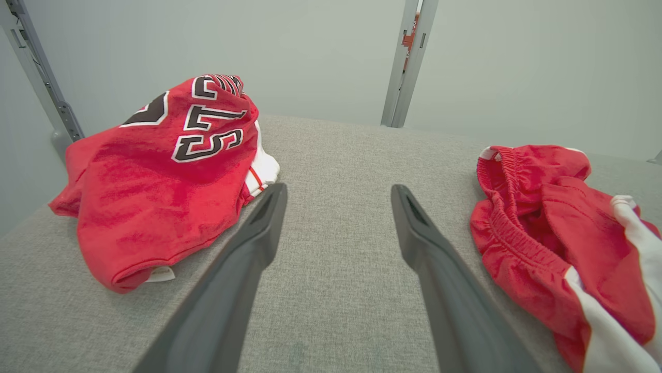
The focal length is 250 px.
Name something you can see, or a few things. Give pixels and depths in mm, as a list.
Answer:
- shorts (542, 233): 219 mm

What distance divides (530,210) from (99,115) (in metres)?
1.079

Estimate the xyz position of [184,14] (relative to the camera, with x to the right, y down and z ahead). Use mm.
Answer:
(-362, -406, 611)

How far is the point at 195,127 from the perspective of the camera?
0.707 ft

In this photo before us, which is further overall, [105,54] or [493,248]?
[105,54]

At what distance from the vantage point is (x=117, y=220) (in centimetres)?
16.5

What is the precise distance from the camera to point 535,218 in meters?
0.239

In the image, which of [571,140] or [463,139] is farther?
[571,140]

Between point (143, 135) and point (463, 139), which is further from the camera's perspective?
point (463, 139)

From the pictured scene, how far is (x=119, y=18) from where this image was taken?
614 mm

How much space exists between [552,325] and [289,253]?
18.4cm

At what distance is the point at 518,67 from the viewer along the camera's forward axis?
662 millimetres

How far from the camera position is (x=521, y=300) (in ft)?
0.549

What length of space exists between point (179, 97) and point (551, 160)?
0.355 m

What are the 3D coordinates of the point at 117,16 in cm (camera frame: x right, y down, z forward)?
(-54.0, -41.1, 61.0)

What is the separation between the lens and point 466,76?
2.241 feet

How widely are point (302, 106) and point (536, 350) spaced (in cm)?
70.2

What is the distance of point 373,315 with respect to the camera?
17.5cm
